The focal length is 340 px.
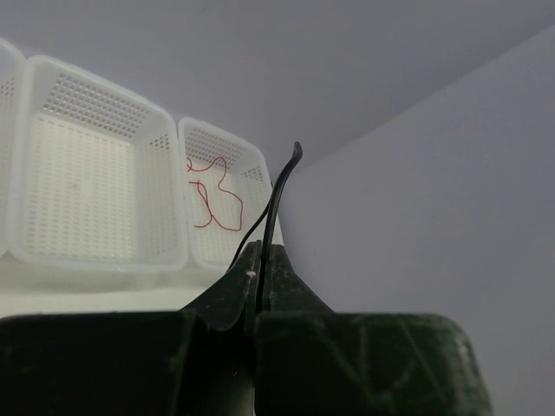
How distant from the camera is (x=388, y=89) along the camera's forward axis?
2.569 ft

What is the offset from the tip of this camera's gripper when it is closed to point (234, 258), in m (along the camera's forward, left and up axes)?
(0.668, 0.103, -0.094)

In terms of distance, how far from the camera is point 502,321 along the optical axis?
2.166ft

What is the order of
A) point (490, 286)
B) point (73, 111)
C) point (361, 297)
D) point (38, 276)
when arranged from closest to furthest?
1. point (38, 276)
2. point (73, 111)
3. point (490, 286)
4. point (361, 297)

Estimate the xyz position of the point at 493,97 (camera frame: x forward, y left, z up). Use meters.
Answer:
(0.735, -0.468, 0.253)

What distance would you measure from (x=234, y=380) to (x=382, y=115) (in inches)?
35.42

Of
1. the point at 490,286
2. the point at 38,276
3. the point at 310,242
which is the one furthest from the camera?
the point at 310,242

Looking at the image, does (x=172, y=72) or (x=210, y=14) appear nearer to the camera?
(x=210, y=14)

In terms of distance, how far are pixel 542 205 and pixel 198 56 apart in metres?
0.706

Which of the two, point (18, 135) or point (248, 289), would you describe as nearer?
point (248, 289)

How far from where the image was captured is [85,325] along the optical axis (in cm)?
3.3

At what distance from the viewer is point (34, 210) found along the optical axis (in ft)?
1.715

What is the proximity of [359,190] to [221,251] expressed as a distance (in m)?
0.399

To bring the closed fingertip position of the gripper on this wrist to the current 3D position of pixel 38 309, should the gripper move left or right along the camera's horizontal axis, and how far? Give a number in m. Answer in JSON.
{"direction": "left", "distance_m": 0.343}

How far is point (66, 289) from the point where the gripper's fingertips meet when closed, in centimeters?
50.5

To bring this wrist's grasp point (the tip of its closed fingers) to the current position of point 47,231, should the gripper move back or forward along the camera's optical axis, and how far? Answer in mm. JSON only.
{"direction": "forward", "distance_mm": 377}

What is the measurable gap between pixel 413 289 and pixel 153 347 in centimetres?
82.9

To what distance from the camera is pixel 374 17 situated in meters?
0.597

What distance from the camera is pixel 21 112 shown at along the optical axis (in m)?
0.468

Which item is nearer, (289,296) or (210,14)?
(289,296)

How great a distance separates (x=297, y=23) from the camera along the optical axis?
1.901 ft

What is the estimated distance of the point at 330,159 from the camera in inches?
38.83

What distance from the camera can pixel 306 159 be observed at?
100.5 centimetres

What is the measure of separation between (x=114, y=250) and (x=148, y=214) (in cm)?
9.5

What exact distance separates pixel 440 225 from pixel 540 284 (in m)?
0.211

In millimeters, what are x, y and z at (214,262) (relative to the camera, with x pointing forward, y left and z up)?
(765, 147, -111)

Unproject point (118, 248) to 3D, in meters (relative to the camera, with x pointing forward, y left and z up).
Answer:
(0.605, 0.290, -0.063)
